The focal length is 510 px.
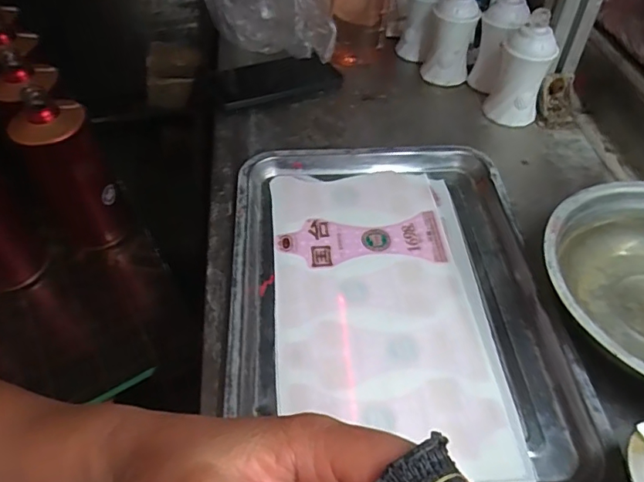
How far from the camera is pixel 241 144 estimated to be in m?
0.56

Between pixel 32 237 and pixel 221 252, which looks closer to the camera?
pixel 221 252

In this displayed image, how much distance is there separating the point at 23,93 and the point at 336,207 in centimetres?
36.8

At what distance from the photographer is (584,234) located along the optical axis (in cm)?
46.0

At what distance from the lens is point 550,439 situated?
358mm

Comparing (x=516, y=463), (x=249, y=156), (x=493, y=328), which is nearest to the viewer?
(x=516, y=463)

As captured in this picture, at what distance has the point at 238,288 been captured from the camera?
414 mm

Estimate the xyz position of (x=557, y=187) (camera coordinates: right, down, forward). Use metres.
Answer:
(0.236, -0.053, 0.520)

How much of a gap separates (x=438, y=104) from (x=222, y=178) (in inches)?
11.11

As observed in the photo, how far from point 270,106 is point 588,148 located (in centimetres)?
36.2

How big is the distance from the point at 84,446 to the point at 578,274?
0.40m

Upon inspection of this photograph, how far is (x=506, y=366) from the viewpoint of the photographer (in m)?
0.40

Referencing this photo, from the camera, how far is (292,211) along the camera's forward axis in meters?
0.49

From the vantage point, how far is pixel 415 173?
0.53 m

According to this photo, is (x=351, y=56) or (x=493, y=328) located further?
(x=351, y=56)

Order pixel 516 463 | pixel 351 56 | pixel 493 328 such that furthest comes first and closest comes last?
1. pixel 351 56
2. pixel 493 328
3. pixel 516 463

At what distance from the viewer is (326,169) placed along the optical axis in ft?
1.74

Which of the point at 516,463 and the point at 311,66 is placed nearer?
the point at 516,463

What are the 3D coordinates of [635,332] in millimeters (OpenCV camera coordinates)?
(247, 72, 413)

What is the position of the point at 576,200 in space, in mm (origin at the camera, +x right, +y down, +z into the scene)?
(215, -35, 441)

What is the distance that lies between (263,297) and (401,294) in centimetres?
11.6

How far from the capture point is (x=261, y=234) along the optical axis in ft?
1.54

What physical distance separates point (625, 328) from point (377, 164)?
0.27 metres
